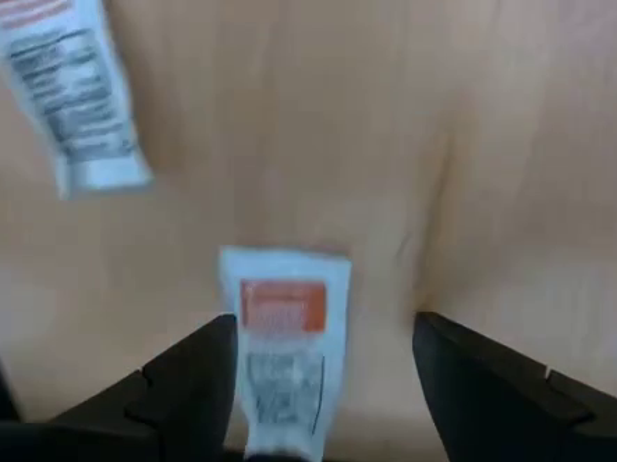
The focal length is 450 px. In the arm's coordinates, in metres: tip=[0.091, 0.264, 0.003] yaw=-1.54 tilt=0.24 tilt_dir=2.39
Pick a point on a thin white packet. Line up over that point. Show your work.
Thin white packet: at (45, 36)
Spot straight below the gripper: (324, 323)
Offset right in the picture ~ -0.057 m
Offset up in the picture ~ 0.064 m
Picture right, in the arm's axes = (cos(yaw), sin(yaw)) = (cos(-1.54), sin(-1.54)) = (0.031, -1.000)
Picture up, in the arm's axes = (-sin(yaw), cos(yaw)) = (1.000, 0.031)
Move = offset right * picture right + offset up * picture up = -0.057 * (0.031, -1.000) + 0.064 * (1.000, 0.031) = (0.062, 0.059) m
Target = tip + move = (0.091, 0.264) + (0.062, 0.059) = (0.153, 0.323) m
Length of the move = sqrt(0.062**2 + 0.059**2) = 0.086 m
Lined up to begin with (within 0.02 m)? 0.086 >= 0.02, so no
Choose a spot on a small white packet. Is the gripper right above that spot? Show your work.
Small white packet: at (286, 285)
Spot straight below the gripper: (324, 323)
Offset right in the picture ~ -0.010 m
Offset up in the picture ~ 0.010 m
Picture right, in the arm's axes = (cos(yaw), sin(yaw)) = (cos(-1.54), sin(-1.54)) = (0.031, -1.000)
Picture up, in the arm's axes = (-sin(yaw), cos(yaw)) = (1.000, 0.031)
Move = offset right * picture right + offset up * picture up = -0.010 * (0.031, -1.000) + 0.010 * (1.000, 0.031) = (0.010, 0.010) m
Target = tip + move = (0.091, 0.264) + (0.010, 0.010) = (0.101, 0.274) m
Length of the move = sqrt(0.010**2 + 0.010**2) = 0.014 m
Lined up (within 0.02 m)? 0.014 < 0.02, so yes
